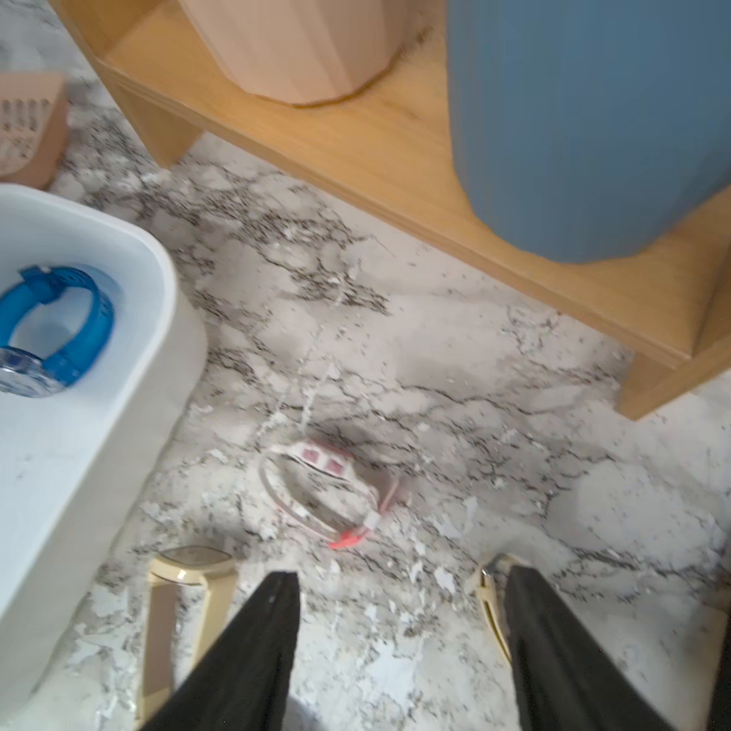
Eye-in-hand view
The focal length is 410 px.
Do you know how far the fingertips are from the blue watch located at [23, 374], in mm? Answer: 235
